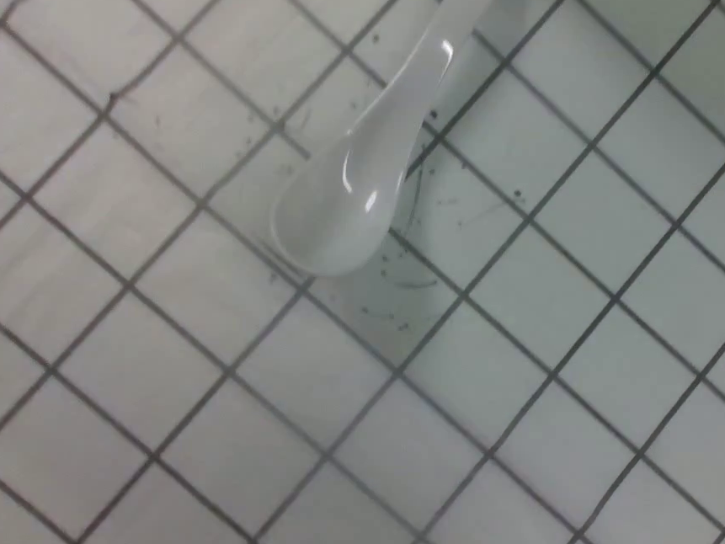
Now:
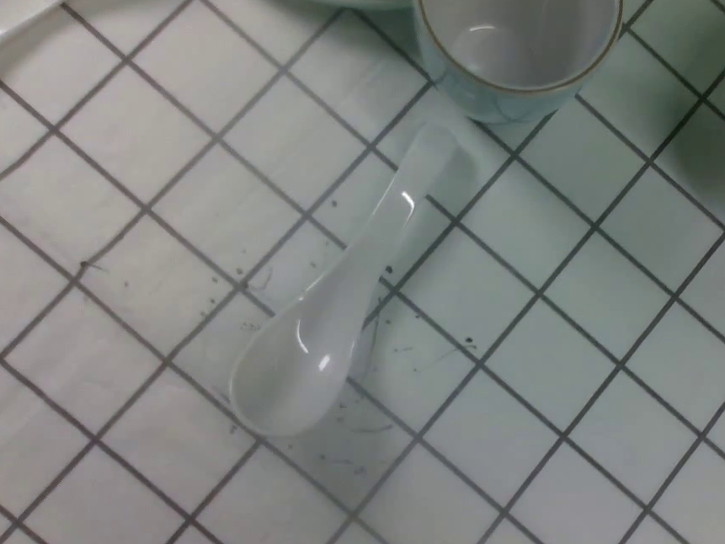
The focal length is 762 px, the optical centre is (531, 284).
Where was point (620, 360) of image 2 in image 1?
[676, 219]
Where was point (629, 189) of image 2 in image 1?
[692, 31]
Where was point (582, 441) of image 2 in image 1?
[633, 304]
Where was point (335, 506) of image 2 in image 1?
[379, 362]
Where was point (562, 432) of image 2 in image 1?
[614, 294]
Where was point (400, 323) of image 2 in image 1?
[444, 174]
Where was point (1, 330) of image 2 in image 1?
[27, 166]
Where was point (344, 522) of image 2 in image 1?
[389, 379]
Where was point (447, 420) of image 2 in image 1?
[494, 278]
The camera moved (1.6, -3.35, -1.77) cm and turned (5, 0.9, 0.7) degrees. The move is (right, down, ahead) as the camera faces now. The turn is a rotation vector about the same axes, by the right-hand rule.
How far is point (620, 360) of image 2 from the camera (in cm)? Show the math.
In image 1: (676, 219)
Lens distortion: small
Corrected for the turn = (676, 219) rotated by (-5, -0.9, -0.7) degrees = (663, 284)
Parallax in y = 284 - 360 = -76 px
Pixels from centre = 284 - 284 = 0 px
Depth = (focal length × move down - pixels from centre × move ahead) / parallax = (762 × (-3.35) - 0 × (-1.77)) / (-76) = (-2552.7 - 0) / (-76) = -2552.7 / (-76) = 33.6 cm
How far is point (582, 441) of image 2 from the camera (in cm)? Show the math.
In image 1: (633, 304)
Lens distortion: small
Corrected for the turn = (633, 304) rotated by (-5, -0.9, -0.7) degrees = (622, 370)
Parallax in y = 370 - 441 = -71 px
Pixels from centre = 370 - 284 = 86 px
Depth = (focal length × move down - pixels from centre × move ahead) / parallax = (762 × (-3.35) - 86 × (-1.77)) / (-71) = (-2552.7 - (-152.22)) / (-71) = -2400.48 / (-71) = 33.8 cm
